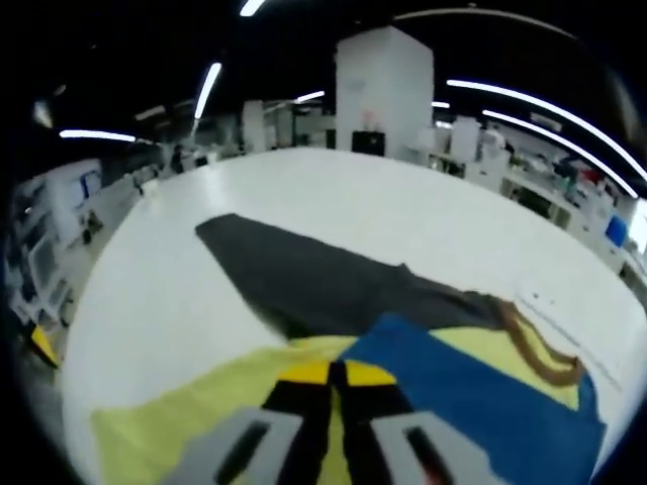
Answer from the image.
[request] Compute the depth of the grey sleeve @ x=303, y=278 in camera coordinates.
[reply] Roughly 0.218 metres.
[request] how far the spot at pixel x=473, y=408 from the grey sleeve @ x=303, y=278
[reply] It comes to 0.196 metres.
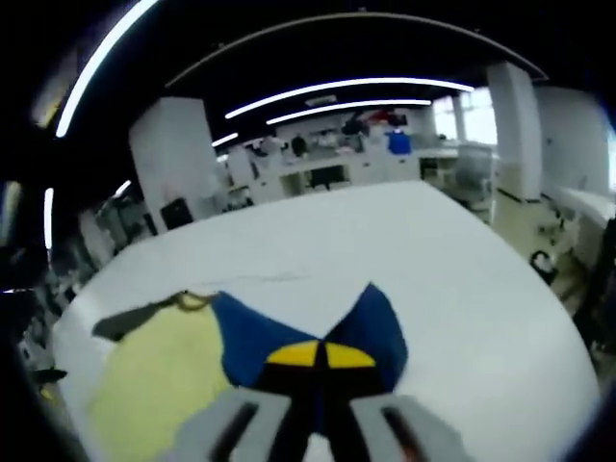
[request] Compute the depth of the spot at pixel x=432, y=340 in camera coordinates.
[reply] Roughly 0.200 metres.
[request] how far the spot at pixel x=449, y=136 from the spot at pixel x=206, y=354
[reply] It comes to 6.731 metres.
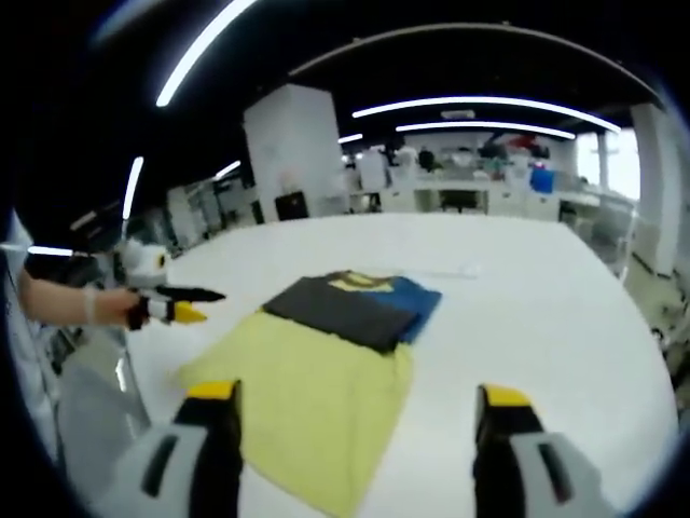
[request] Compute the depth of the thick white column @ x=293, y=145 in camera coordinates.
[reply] Roughly 2.466 metres.
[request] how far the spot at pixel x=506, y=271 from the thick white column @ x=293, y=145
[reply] It comes to 2.880 metres.
